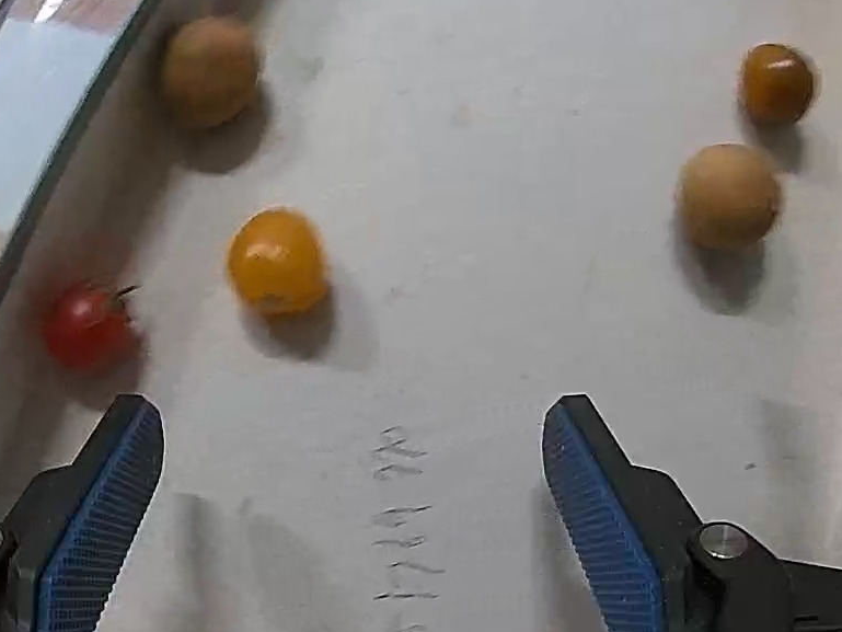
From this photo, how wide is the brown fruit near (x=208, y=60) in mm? 23 mm
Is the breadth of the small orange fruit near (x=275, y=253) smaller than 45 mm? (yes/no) Yes
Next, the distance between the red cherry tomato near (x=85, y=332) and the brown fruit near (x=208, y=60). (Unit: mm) 66 mm
